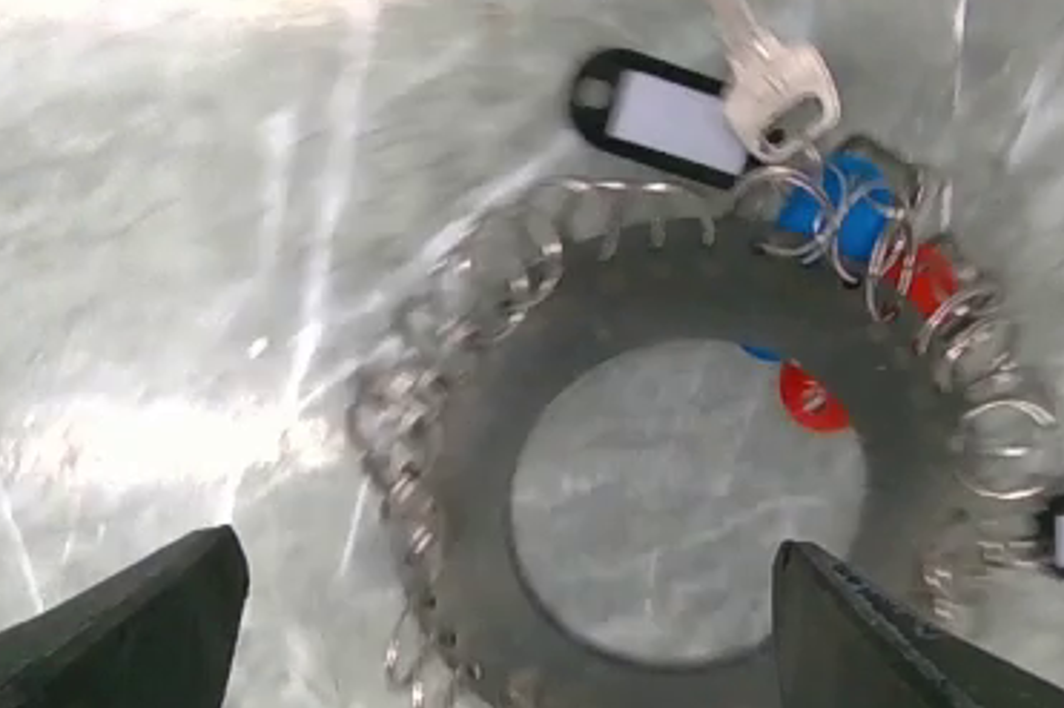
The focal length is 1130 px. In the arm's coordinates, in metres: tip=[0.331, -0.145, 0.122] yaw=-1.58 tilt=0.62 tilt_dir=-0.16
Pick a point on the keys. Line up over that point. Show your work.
Keys: at (761, 73)
Spot straight below the gripper: (471, 367)
Offset right in the image ≈ 0.062 m
Offset up in the image ≈ 0.066 m
Image right, in the arm's axes = (cos(yaw), sin(yaw)) = (cos(-1.58), sin(-1.58)) = (-0.009, -1.000)
Image up, in the arm's axes = (-sin(yaw), cos(yaw)) = (1.000, -0.009)
Move = offset right * image right + offset up * image up = 0.062 * (-0.009, -1.000) + 0.066 * (1.000, -0.009) = (0.065, -0.063) m
Goal = tip + move = (0.331, -0.145) + (0.065, -0.063) = (0.396, -0.208) m
Distance to move = sqrt(0.065^2 + (-0.063)^2) = 0.091 m
Lined up before moving (within 0.02 m)? 0.091 >= 0.02, so no
